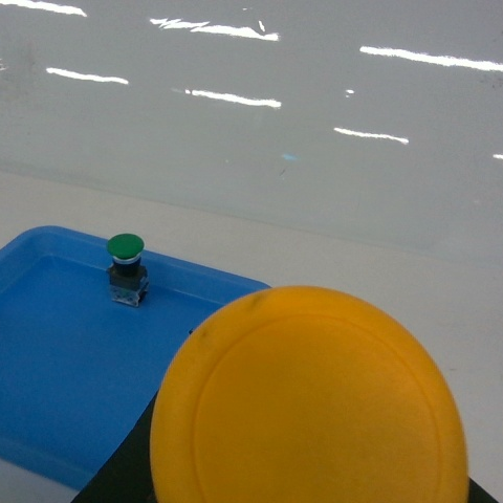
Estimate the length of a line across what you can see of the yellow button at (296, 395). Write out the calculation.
Real size ≈ 4.8 cm
Edges: (158, 395), (450, 395)
Size in pixels = 450 - 158 = 292 px
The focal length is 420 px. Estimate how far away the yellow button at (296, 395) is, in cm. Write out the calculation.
Distance from the camera = focal length · real size / size in pixels = 420 · 4.8 / 292 = 6.9 cm
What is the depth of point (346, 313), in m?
0.072
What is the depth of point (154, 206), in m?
0.637
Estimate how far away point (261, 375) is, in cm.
6.9
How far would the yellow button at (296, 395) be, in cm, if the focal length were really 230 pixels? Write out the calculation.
Distance from the camera = focal length · real size / size in pixels = 230 · 4.8 / 292 = 3.8 cm
